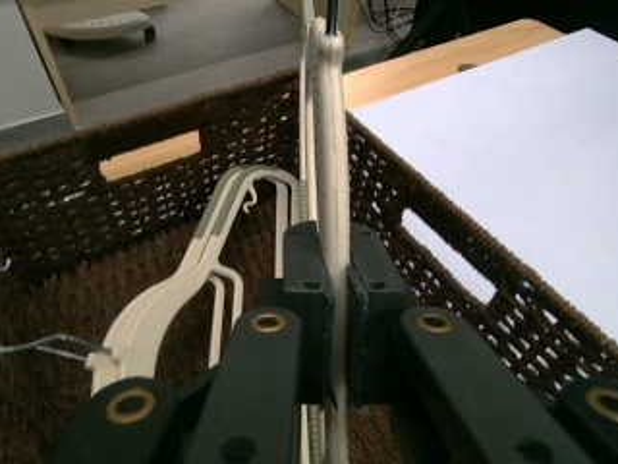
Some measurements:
Seen from the camera, the spot at (x=458, y=64) lies further off than the spot at (x=271, y=157) by about 24.9cm.
Along the camera's viewing axis, the spot at (x=298, y=155) is 39.0cm out.
Looking at the spot at (x=365, y=296) and the spot at (x=89, y=362), the one further back is the spot at (x=89, y=362).
The depth at the spot at (x=472, y=115) is 52.8cm.
The spot at (x=128, y=352) appears at a camera distance of 21.1cm.
